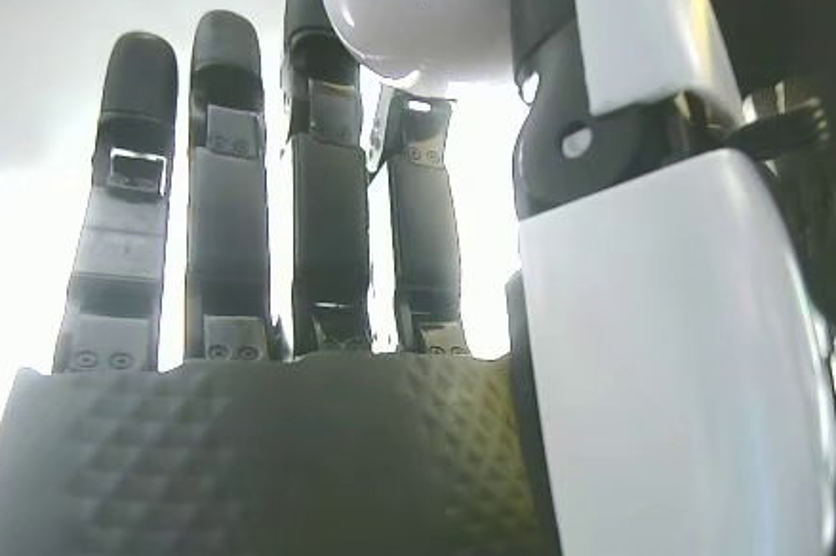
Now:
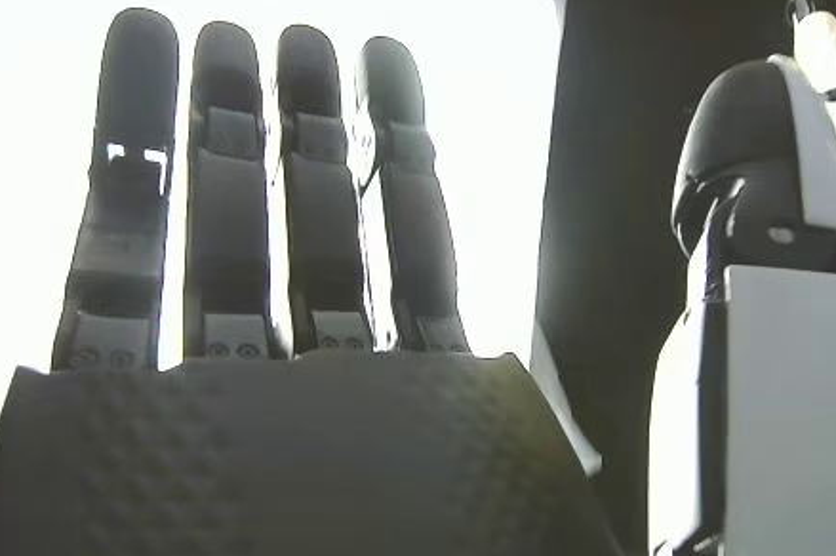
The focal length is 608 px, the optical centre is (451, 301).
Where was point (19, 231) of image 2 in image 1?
out of view
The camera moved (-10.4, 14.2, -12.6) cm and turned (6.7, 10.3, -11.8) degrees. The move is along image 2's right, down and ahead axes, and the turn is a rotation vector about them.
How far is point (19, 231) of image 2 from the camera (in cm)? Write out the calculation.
In image 1: out of view, so can't triangulate
Estimated depth: about 37.4 cm
